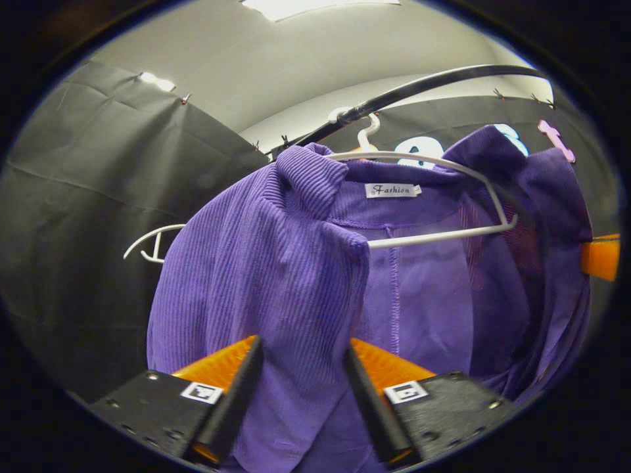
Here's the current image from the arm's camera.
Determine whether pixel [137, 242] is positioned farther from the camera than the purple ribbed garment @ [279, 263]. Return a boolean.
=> true
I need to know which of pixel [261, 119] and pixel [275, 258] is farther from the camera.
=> pixel [261, 119]
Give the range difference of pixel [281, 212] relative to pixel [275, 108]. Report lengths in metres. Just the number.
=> -1.857
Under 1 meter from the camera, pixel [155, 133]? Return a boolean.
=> true
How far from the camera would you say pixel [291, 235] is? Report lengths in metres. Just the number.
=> 0.138
